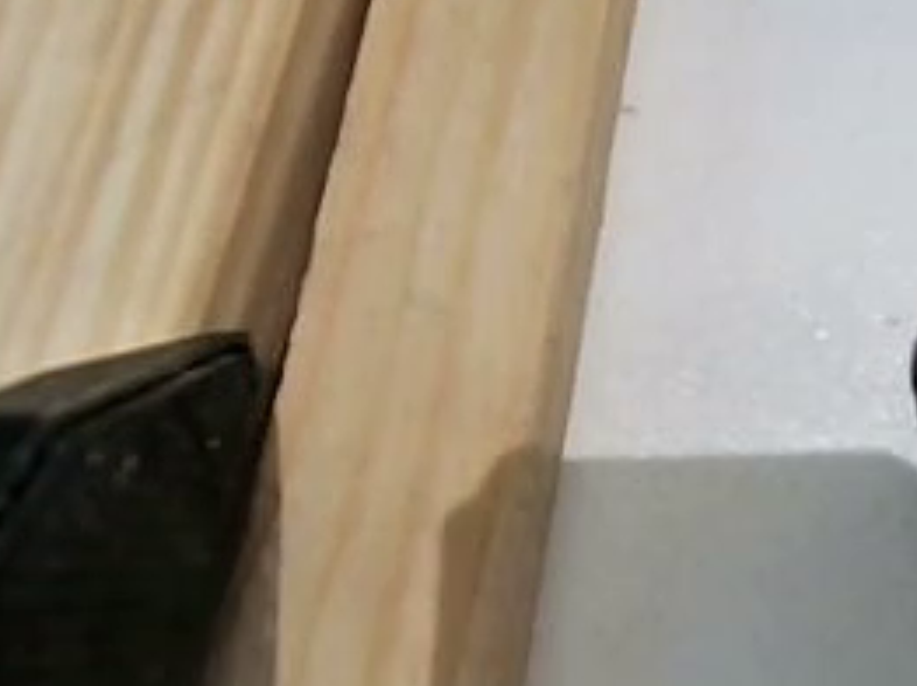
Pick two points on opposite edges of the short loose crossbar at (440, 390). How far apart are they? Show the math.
Actual size: about 2.6 cm
Endpoints: (284, 363), (566, 413)
Apparent size = sqrt((566 - 284)^2 + (413 - 363)^2) = 286 px
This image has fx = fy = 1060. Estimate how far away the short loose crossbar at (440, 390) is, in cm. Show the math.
Depth = focal length * actual size / apparent size = 1060 * 2.6 / 286 = 9.6 cm
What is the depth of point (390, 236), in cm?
9.7
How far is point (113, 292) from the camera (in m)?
0.095
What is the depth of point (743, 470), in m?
0.096
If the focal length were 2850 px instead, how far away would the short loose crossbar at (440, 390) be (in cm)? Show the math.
Depth = focal length * actual size / apparent size = 2850 * 2.6 / 286 = 25.9 cm
